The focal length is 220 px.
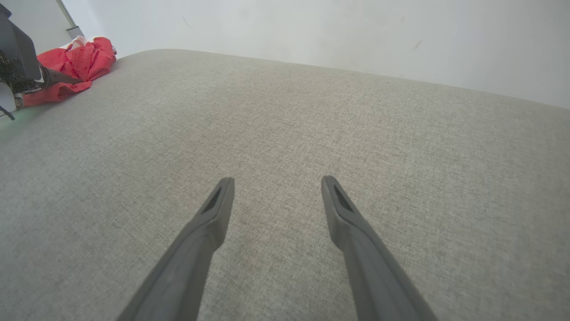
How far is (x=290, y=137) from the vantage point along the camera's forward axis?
177 millimetres

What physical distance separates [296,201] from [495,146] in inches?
5.94

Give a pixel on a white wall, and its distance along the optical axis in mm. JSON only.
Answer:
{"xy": [311, 35], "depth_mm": 443}

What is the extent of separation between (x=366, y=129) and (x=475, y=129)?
0.085 meters

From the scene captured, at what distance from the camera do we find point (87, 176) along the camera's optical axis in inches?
6.78

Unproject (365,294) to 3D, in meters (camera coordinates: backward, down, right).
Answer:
(-0.065, 0.035, 0.024)

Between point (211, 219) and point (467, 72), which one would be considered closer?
point (211, 219)

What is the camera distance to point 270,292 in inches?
4.02

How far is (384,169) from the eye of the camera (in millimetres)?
145

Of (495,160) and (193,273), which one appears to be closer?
(193,273)

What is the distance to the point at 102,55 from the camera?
14.05 inches

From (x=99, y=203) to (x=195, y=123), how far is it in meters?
0.099

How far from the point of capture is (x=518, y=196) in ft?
0.397

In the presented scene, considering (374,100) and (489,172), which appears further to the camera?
(374,100)

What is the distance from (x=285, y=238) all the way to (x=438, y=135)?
0.142 m

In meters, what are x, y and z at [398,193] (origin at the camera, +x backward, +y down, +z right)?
(-0.130, 0.010, 0.068)

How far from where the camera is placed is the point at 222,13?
0.517 m

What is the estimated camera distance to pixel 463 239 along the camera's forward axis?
0.108m
